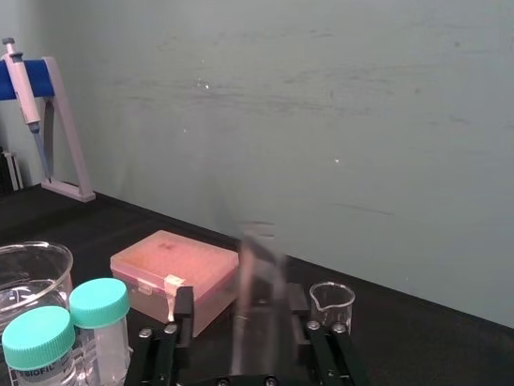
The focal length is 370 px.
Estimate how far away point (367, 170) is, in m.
0.684
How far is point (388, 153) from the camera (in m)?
0.652
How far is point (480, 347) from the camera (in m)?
0.330
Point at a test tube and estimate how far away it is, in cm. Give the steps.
Position in the image: (99, 304)
Endpoints: (79, 333), (127, 333)
Apparent size = 127 - 79 = 48 px
Real size ≈ 3.0 cm
Distance from the camera = focal length × real size / apparent size = 370 × 3.0 / 48 = 23.1 cm
